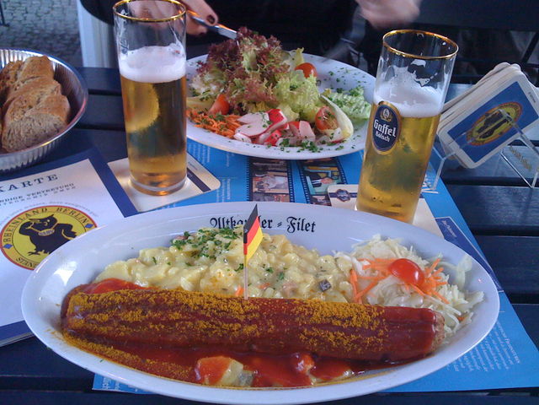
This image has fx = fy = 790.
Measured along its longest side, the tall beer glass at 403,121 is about 0.15m.
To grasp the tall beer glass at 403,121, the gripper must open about 0.05m.
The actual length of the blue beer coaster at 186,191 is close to 0.09m.
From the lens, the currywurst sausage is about 0.53m away.
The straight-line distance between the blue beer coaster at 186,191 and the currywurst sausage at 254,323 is 0.20m.
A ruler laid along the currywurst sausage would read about 0.25m.
